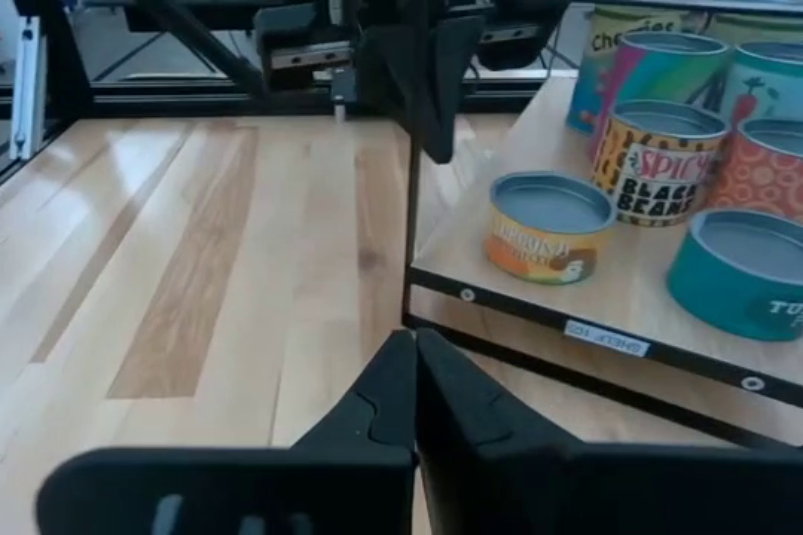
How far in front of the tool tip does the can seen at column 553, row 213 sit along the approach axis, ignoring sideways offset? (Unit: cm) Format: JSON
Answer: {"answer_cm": 16.2}
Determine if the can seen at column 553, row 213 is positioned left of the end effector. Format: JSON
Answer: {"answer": false}
